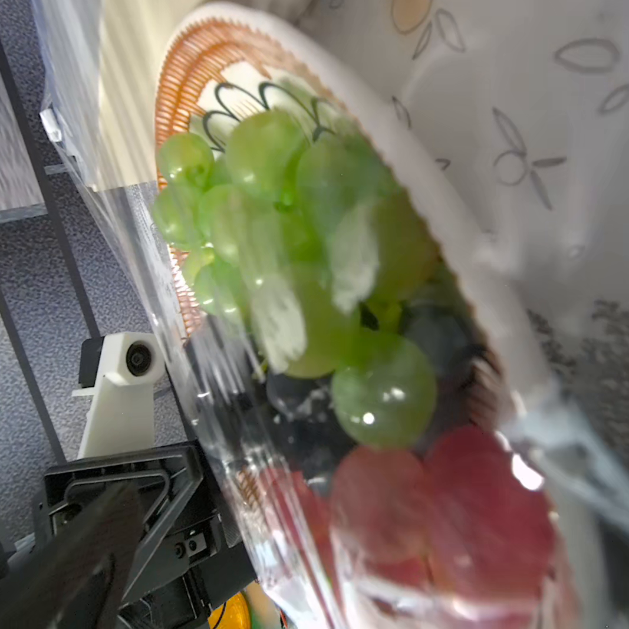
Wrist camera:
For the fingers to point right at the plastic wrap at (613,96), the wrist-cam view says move up.
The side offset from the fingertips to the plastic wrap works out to 4 centimetres to the right.
